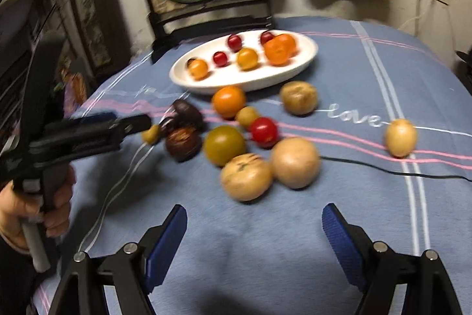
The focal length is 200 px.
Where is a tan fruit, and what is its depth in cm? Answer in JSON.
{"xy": [246, 177], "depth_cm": 15.1}
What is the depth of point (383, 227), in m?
0.126
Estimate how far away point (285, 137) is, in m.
0.209
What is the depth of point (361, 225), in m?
0.132
